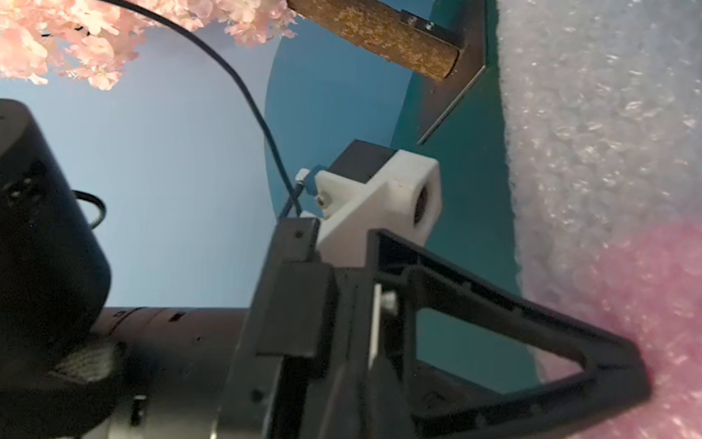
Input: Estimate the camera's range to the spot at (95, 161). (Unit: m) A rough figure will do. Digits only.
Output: 0.71
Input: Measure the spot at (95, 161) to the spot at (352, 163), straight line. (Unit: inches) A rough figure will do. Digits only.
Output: 24
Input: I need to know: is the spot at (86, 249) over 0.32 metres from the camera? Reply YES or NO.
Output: NO
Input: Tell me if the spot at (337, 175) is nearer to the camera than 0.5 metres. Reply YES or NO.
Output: YES
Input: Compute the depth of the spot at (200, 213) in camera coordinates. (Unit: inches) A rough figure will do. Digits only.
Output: 29
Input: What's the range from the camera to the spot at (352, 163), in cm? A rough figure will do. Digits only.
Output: 22
